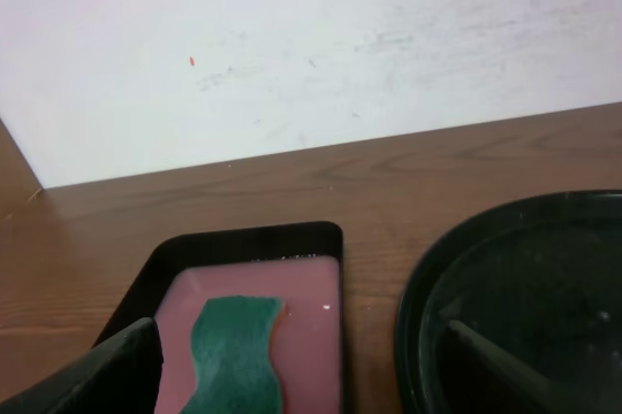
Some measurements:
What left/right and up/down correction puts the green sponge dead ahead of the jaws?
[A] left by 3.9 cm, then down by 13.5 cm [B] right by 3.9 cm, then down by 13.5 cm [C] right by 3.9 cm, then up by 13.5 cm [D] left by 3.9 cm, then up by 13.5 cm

[A]

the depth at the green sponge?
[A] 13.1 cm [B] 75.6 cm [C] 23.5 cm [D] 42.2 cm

[C]

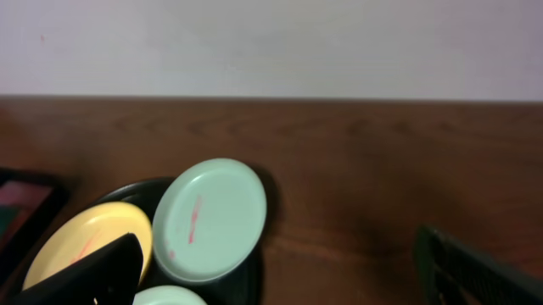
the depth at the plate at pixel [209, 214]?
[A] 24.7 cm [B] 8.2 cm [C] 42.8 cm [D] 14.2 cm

[C]

